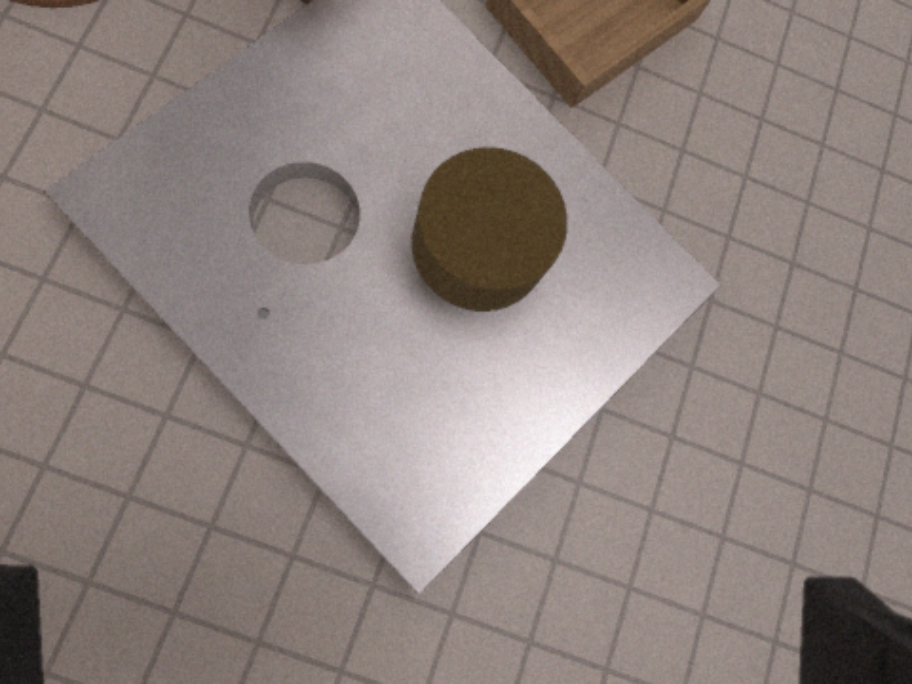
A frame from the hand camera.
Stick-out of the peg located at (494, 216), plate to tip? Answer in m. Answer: ~0.030 meters.
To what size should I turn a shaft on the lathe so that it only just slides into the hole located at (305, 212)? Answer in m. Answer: ~0.042 meters.
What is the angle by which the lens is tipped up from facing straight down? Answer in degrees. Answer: ~15°.
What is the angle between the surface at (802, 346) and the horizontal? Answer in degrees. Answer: ~0°.
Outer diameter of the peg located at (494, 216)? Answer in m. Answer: ~0.055 meters.
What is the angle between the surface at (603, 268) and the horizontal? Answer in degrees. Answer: ~0°.
